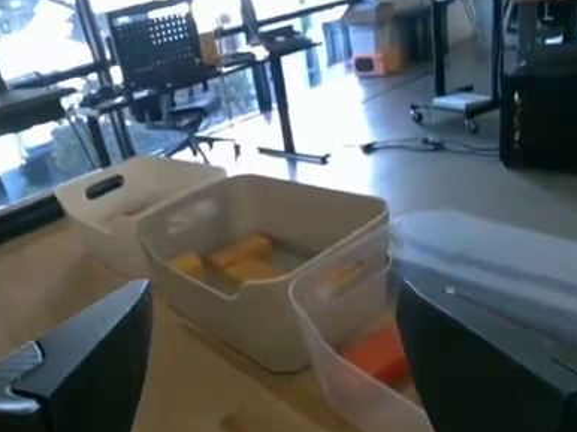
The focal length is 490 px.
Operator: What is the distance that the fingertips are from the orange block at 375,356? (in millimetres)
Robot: around 224 millimetres
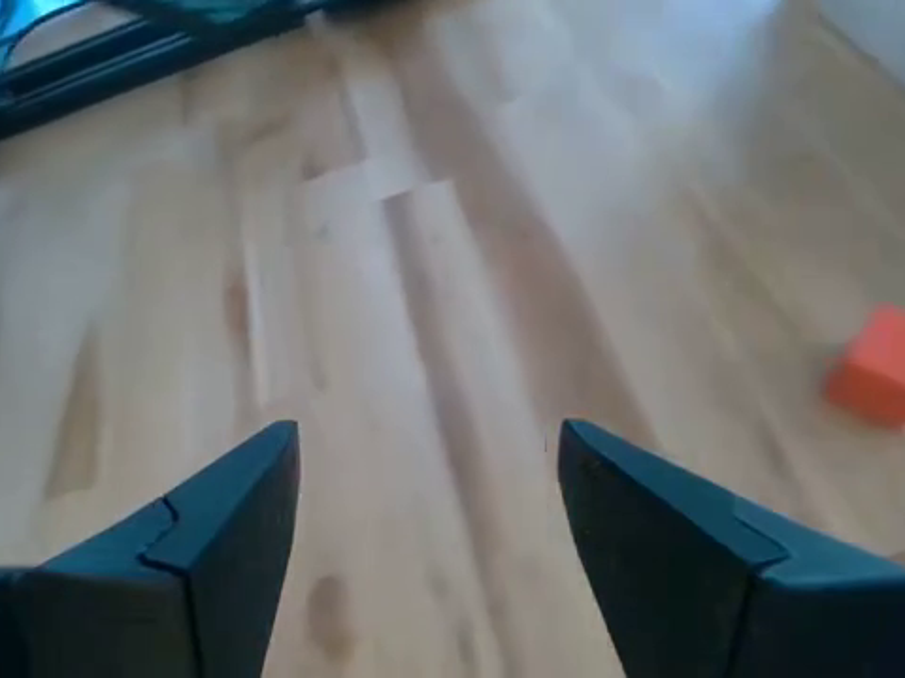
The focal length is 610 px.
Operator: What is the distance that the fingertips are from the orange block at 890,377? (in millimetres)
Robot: around 205 millimetres
